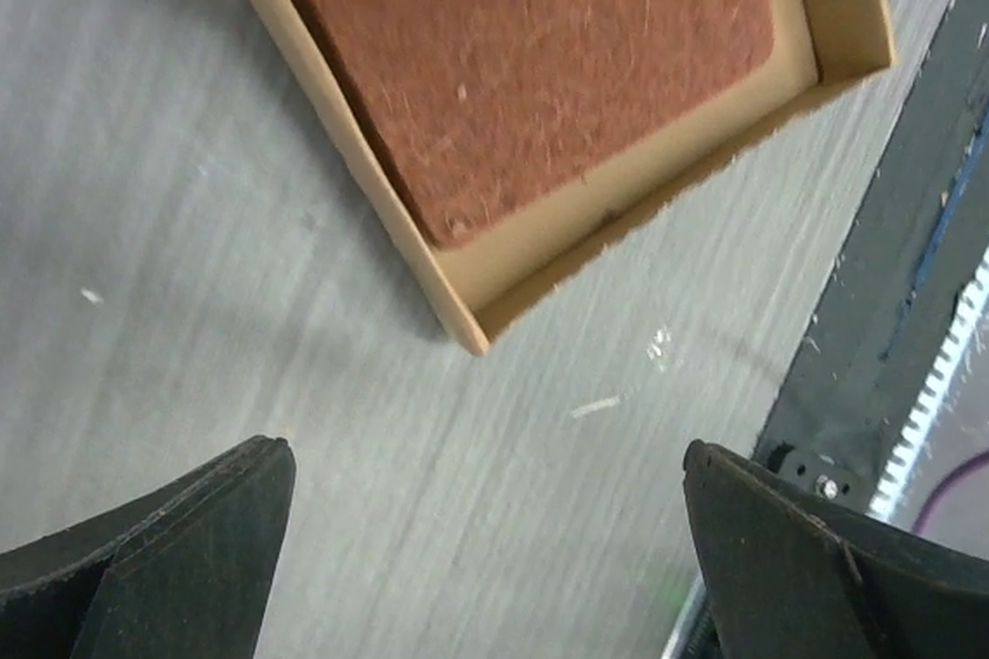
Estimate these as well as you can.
With 9.5 cm more along my pointing direction, would I still be short of the box at (835, 39)?
yes
Tell me whether the box at (835, 39) is left or right of the end effector.
right
